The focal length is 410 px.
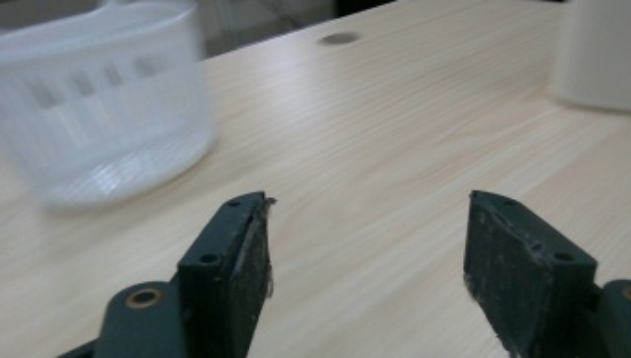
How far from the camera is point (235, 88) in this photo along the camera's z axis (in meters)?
0.415

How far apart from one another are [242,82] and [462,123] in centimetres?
23.6

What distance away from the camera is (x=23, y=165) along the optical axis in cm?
25.8

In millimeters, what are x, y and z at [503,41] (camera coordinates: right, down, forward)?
(210, -153, 443)

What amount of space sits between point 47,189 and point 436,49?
1.266 ft

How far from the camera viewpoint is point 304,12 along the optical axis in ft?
5.863

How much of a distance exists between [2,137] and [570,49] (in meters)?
0.383

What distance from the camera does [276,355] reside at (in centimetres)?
15.4

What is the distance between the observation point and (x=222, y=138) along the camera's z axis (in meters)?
0.321

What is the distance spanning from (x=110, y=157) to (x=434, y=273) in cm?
20.2

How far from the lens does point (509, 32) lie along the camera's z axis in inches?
18.41

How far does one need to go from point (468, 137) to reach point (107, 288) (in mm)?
234

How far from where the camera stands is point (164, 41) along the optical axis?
0.232 meters

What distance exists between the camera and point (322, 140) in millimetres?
297

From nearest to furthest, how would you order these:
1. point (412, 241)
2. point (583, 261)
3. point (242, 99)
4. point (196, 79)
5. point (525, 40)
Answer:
point (583, 261), point (412, 241), point (196, 79), point (242, 99), point (525, 40)

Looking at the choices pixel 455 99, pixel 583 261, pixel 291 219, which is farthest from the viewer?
pixel 455 99

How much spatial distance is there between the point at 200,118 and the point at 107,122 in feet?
0.176

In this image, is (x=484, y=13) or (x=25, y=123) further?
(x=484, y=13)

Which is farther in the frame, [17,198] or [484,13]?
[484,13]

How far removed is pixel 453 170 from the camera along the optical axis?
0.242 m

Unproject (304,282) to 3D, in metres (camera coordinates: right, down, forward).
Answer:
(-0.005, 0.047, 0.183)

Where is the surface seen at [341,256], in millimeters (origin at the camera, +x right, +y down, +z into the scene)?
(13, 37, 194)

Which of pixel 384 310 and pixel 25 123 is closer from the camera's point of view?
pixel 384 310
